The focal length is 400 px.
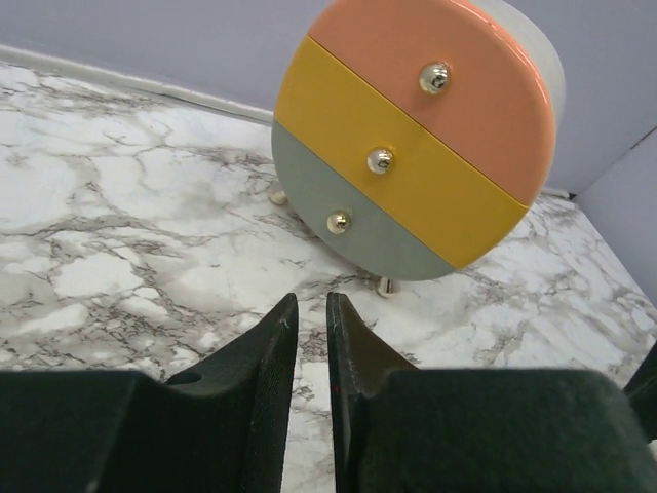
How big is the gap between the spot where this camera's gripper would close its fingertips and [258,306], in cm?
21.4

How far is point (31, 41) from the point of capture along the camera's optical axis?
1.384 ft

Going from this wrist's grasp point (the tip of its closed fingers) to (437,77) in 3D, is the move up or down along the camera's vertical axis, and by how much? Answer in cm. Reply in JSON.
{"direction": "up", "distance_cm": 13.8}

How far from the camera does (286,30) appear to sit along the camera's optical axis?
468 millimetres

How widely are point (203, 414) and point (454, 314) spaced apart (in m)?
0.442

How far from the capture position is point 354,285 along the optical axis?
41.8 centimetres

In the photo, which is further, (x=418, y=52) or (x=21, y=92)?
(x=21, y=92)

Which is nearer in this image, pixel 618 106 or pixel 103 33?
pixel 103 33

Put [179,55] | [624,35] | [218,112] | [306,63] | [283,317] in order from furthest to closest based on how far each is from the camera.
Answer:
[624,35] > [218,112] > [179,55] > [306,63] > [283,317]

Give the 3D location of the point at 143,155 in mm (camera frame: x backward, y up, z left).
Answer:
(-403, 97, 190)

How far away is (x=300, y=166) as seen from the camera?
378 millimetres

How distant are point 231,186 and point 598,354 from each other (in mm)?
516

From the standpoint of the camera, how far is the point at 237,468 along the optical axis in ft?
0.209

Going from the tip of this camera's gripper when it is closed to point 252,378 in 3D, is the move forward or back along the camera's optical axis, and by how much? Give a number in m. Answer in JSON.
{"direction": "back", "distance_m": 0.076}

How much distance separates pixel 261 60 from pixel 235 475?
515 millimetres

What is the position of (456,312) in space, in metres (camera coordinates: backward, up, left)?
(-0.460, -0.069, -0.142)

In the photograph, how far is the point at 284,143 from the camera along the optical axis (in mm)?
375

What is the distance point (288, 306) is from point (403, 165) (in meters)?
0.227

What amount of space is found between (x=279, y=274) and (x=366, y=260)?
85 mm

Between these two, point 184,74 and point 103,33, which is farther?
point 184,74

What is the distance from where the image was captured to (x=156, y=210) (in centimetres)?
37.0

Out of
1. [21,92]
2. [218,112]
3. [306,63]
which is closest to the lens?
[306,63]

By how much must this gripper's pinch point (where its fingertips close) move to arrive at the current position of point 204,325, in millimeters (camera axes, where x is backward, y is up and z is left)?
(-173, -40, 95)

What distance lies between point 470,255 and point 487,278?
0.213 metres

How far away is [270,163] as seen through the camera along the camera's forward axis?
1.577 feet

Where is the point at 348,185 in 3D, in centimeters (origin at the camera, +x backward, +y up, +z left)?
(-36.1, 6.0, -1.5)

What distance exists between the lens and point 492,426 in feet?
0.100
